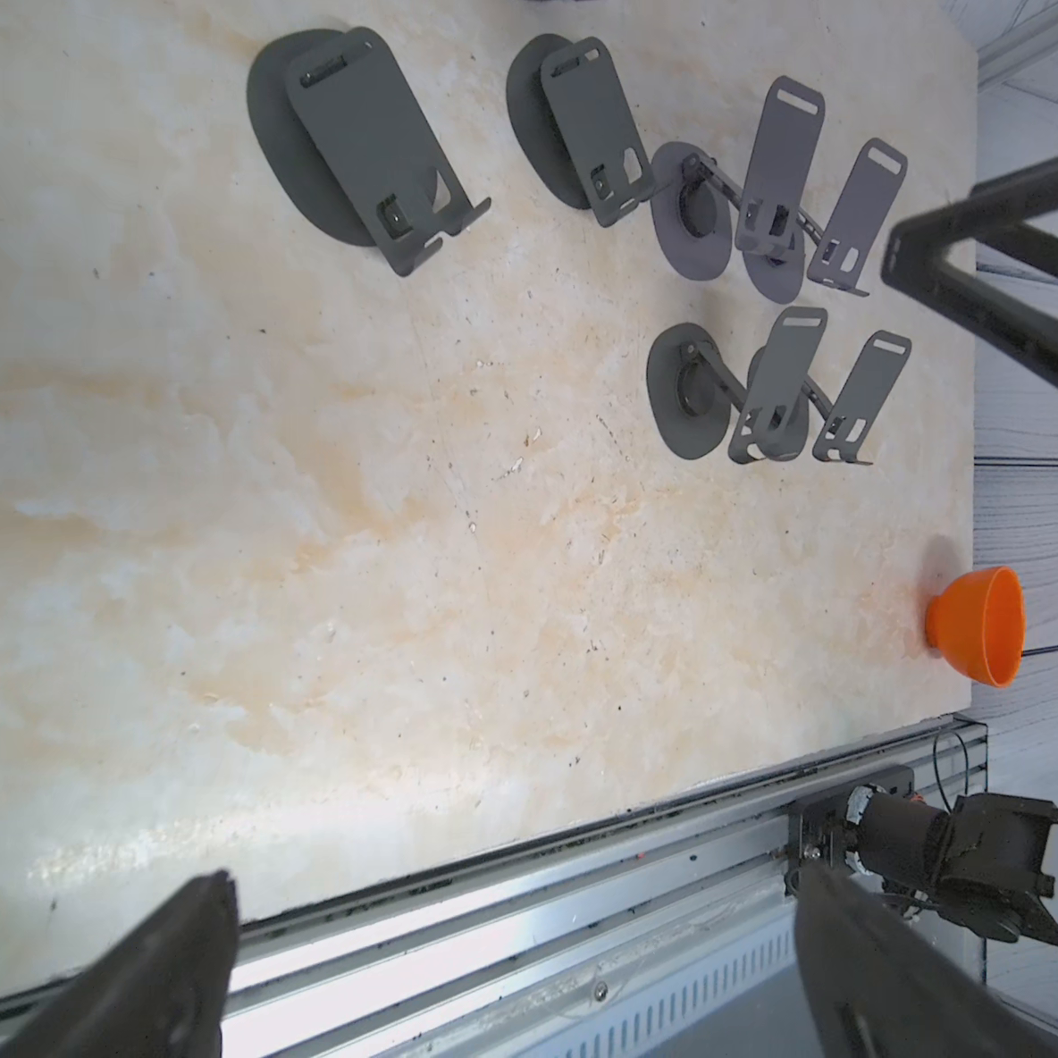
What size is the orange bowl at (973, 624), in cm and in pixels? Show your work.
Physical span ≈ 9.4 cm
Edges: (925, 626), (1025, 626)
Span in pixels = 1025 - 925 = 100 px
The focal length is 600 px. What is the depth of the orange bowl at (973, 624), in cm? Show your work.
Depth = focal length × physical span / span in pixels = 600 × 9.4 / 100 = 56.4 cm
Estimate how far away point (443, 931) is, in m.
0.30
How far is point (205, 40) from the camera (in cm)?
23.4
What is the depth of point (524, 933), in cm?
32.4
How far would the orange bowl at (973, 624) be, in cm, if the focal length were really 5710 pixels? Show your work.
Depth = focal length × physical span / span in pixels = 5710 × 9.4 / 100 = 536.7 cm
